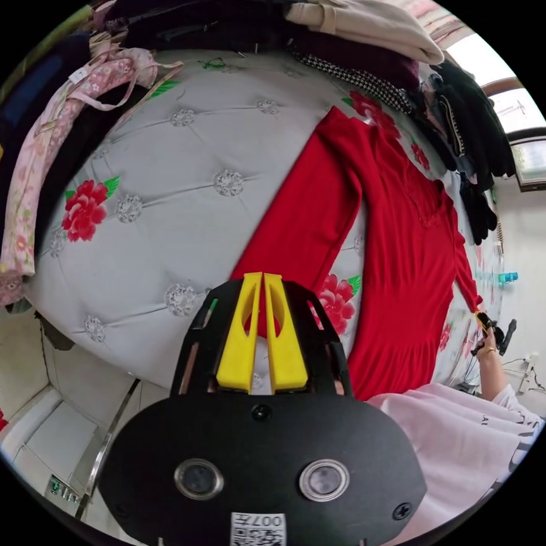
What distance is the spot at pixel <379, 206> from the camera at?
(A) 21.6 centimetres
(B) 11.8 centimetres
A
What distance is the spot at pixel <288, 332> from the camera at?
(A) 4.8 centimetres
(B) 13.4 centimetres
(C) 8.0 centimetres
C
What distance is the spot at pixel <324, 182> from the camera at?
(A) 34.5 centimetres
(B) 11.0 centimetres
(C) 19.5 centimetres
C
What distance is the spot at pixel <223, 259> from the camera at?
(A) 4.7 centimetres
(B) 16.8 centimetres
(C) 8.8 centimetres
B
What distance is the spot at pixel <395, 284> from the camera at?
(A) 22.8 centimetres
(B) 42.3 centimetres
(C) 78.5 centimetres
A
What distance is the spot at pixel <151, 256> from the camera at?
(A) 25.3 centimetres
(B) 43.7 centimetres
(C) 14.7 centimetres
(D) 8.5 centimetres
C
